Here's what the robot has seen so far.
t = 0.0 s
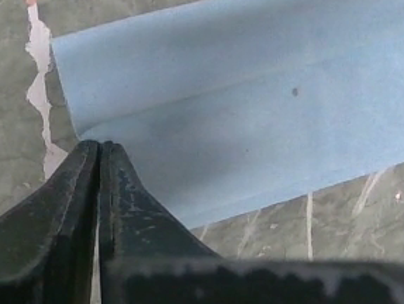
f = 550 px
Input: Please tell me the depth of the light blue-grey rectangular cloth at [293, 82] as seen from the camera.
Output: Looks like 163 mm.
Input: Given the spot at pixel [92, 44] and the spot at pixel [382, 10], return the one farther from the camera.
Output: It's the spot at pixel [382, 10].
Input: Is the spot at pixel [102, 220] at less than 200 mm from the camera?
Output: yes
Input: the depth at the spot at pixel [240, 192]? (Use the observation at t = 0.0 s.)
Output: Depth: 173 mm.
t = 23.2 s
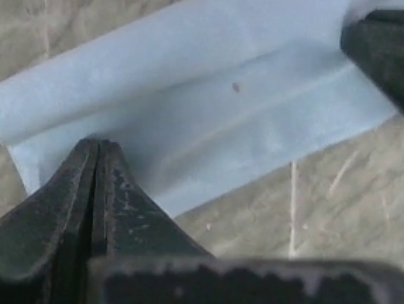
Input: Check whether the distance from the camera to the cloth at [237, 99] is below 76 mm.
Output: no
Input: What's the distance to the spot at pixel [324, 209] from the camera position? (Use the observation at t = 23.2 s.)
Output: Approximately 188 mm.
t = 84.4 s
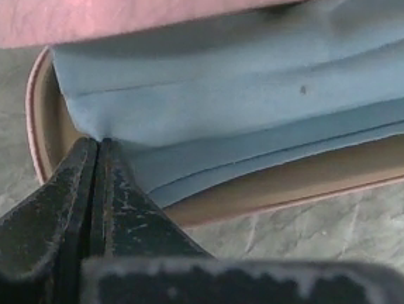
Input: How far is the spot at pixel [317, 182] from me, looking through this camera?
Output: That's 171 mm.
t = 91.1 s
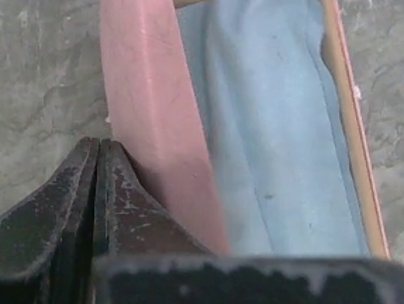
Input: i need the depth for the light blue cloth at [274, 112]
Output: That's 188 mm.
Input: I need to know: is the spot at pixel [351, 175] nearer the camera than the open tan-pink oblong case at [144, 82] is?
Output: no
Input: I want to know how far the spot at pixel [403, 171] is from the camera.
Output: Roughly 228 mm.
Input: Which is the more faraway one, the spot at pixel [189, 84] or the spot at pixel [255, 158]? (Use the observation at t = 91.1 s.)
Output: The spot at pixel [255, 158] is more distant.
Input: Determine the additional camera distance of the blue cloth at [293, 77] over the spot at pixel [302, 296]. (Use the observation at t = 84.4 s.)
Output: By about 120 mm.
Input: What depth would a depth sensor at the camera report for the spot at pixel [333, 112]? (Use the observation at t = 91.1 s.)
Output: Roughly 197 mm.
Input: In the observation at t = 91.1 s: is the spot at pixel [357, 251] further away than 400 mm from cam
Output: no
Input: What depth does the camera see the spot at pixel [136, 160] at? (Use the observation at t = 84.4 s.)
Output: Looks like 151 mm.
